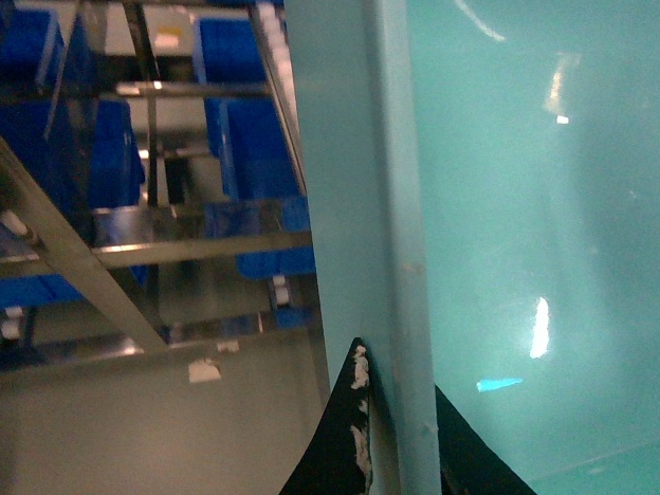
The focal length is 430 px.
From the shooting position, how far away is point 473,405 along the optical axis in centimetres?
16.3

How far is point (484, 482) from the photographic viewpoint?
0.059m

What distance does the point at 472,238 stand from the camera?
173 millimetres

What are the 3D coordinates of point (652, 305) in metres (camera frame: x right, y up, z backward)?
(0.150, -0.027, -0.196)

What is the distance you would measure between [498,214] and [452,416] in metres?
0.128

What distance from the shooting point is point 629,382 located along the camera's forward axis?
0.188 metres

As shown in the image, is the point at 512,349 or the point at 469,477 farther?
the point at 512,349

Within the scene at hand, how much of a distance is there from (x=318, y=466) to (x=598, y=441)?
0.176 metres

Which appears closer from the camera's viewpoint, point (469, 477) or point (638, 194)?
point (469, 477)

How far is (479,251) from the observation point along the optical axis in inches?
6.79

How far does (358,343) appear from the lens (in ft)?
0.278

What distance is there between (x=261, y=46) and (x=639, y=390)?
0.578m

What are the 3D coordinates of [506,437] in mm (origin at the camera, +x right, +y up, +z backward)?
(71, -77, -169)

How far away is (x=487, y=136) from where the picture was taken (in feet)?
0.585

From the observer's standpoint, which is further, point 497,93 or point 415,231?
point 497,93

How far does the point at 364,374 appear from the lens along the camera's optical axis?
75mm

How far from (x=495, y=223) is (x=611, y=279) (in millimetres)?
66
